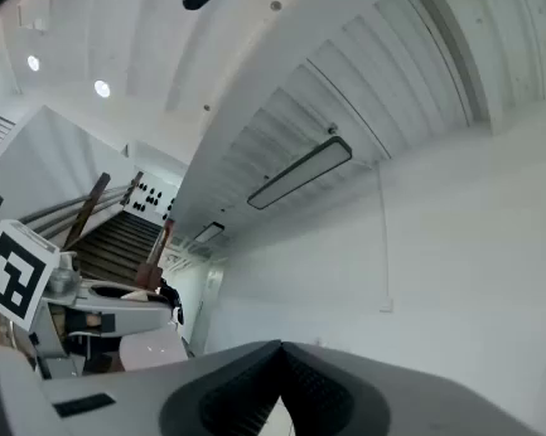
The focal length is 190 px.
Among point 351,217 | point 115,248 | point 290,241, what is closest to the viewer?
point 351,217

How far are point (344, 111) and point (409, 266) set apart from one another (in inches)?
47.01

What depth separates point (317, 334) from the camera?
133.0 centimetres

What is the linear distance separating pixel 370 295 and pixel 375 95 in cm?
140.1

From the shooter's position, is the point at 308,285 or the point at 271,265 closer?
the point at 308,285

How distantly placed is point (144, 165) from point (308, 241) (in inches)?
268.79

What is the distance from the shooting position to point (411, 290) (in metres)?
0.940

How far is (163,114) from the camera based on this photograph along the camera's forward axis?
455.9 cm

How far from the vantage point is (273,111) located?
4.792 ft

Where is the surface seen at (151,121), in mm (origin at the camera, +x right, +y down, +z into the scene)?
(-3442, -2847, 4767)

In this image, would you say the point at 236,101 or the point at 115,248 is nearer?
the point at 236,101

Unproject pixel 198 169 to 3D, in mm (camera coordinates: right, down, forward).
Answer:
(-777, -520, 1932)

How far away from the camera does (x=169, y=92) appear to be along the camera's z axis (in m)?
4.002

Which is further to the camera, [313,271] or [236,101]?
[313,271]

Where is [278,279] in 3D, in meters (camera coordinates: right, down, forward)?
(0.056, 0.701, 2.099)

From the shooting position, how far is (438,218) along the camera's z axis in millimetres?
991

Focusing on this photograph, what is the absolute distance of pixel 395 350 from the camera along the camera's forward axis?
826mm

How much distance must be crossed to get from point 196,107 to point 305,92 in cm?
416.9

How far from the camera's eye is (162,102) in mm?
4262

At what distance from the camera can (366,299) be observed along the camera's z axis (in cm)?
115.8

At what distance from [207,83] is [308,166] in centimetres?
389.3

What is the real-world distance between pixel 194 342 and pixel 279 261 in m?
2.997

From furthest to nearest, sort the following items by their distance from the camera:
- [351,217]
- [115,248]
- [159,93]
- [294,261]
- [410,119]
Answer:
1. [159,93]
2. [115,248]
3. [294,261]
4. [351,217]
5. [410,119]
